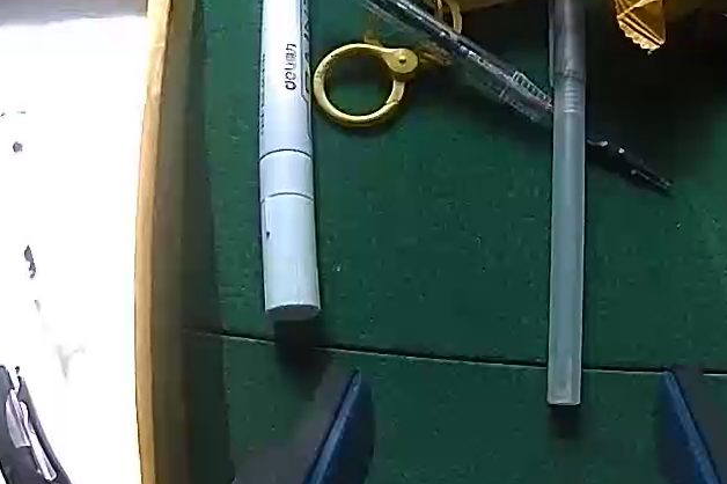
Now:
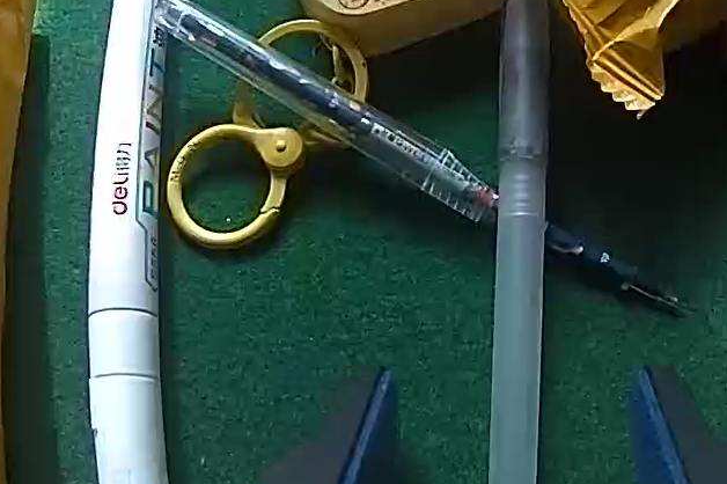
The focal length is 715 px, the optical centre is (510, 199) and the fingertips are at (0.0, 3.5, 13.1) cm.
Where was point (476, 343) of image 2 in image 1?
[535, 199]
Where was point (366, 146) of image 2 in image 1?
[463, 65]
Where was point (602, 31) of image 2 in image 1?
[625, 0]
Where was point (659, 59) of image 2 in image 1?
[662, 22]
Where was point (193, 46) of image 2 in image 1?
out of view
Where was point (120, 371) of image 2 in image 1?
[290, 191]
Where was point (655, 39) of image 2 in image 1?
[660, 8]
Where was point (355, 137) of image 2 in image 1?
[456, 58]
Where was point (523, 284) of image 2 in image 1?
[572, 159]
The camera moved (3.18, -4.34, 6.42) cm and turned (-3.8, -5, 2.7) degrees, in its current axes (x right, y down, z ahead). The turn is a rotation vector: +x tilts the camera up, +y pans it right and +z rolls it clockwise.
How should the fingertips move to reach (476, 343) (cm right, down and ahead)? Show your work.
In image 1: (535, 199)
Lens distortion: small
Without the rotation = (535, 199) rotated by (3.8, 5, -2.7) degrees = (597, 149)
Parallax in y = 149 − 343 = -194 px
Pixels from centre = 149 − 199 = -50 px
Depth = (focal length × move down − pixels from centre × move ahead) / parallax = (715 × (-4.34) − (-50) × 6.42) / (-194) = (-3103.1 − (-321)) / (-194) = -2782.1 / (-194) = 14.3 cm
Right of the camera = (x − centre x) × depth / focal length = (476 − 510) × 14.3 / 715 = -0.7 cm
Down from the camera = (y − centre y) × depth / focal length = (343 − 199) × 14.3 / 715 = 2.9 cm
From the fingertips = (right, down, depth) − fingertips = (-0.7, 2.9, 14.3) − (0.0, 3.5, 13.1) = (-0.7, -0.6, 1.2) cm
Would closing now pinch that exact spot? maybe
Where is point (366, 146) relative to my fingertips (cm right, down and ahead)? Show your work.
In image 1: (463, 65)
Lens distortion: small
Without the rotation = (463, 65) rotated by (3.8, 5, -2.7) degrees = (518, 17)
Parallax in x = 518 − 366 = 152 px
Pixels from centre = 518 − 510 = 8 px
Depth = (focal length × move right − pixels from centre × move ahead) / parallax = (715 × 3.18 − 8 × 6.42) / 152 = (2273.7 − 51.36) / 152 = 2222.34 / 152 = 14.6 cm
Right of the camera = (x − centre x) × depth / focal length = (366 − 510) × 14.6 / 715 = -2.9 cm
Down from the camera = (y − centre y) × depth / focal length = (146 − 199) × 14.6 / 715 = -1.1 cm
From the fingertips = (right, down, depth) − fingertips = (-2.9, -1.1, 14.6) − (0.0, 3.5, 13.1) = (-2.9, -4.6, 1.5) cm
Would closing now pinch that exact spot? no
